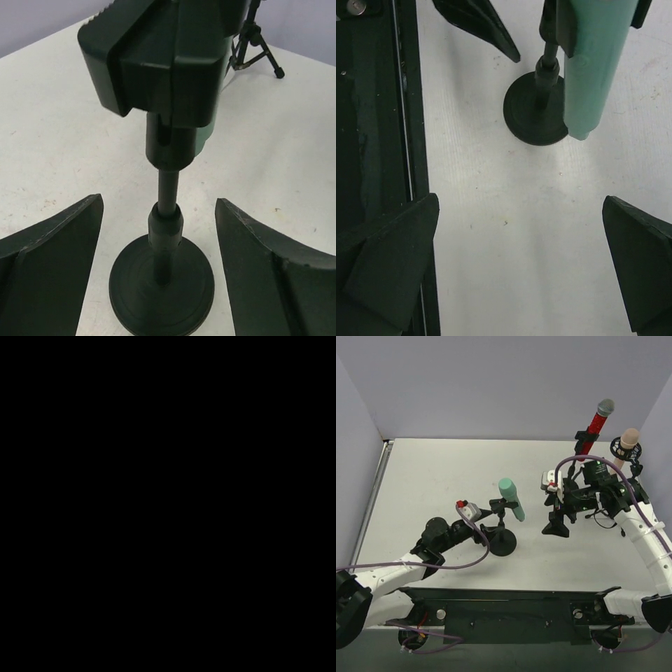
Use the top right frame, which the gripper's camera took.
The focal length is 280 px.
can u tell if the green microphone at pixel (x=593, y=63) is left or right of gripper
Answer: Right
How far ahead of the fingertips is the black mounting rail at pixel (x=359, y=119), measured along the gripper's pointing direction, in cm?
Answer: 23.7 centimeters
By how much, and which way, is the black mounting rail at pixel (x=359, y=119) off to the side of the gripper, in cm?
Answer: 24.7 centimeters left
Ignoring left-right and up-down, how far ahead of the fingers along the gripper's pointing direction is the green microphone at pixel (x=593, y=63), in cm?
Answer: 6.4 centimeters
